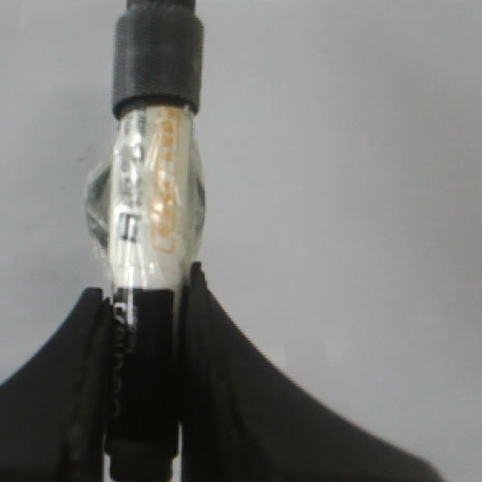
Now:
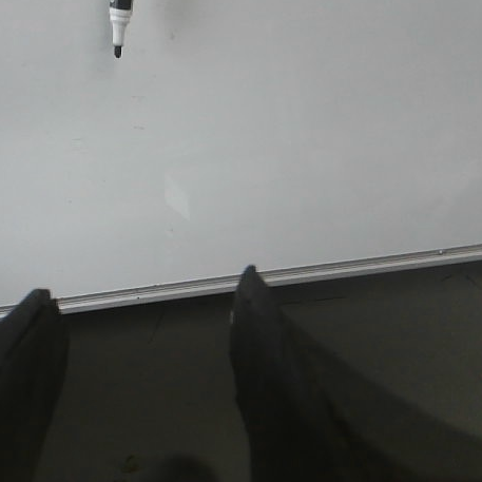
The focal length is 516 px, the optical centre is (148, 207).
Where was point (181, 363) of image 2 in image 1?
out of view
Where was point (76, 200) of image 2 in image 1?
out of view
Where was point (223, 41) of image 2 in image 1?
[252, 309]
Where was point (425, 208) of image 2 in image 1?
out of view
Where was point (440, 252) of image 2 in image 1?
out of view
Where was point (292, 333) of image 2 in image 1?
on the gripper
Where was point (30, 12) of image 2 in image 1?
out of view
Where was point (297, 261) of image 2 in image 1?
out of view
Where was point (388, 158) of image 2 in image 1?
out of view
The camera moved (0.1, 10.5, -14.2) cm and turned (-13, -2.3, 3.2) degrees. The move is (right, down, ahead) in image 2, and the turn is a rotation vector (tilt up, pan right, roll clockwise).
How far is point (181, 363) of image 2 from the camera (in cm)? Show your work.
Match in image 1: out of view, so can't triangulate
Estimated depth ≈ 111.1 cm
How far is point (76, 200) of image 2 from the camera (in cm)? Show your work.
Match in image 1: out of view, so can't triangulate
Estimated depth ≈ 41.5 cm
